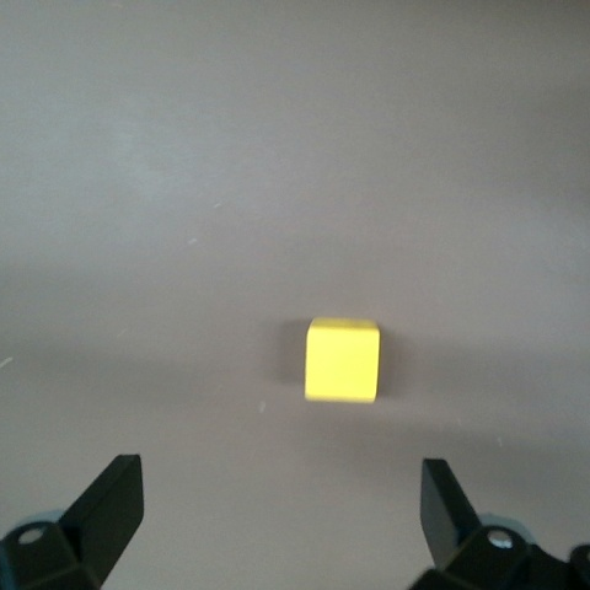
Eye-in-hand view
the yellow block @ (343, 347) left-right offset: Right: 3.0 cm.
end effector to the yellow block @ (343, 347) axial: 17.2 cm.
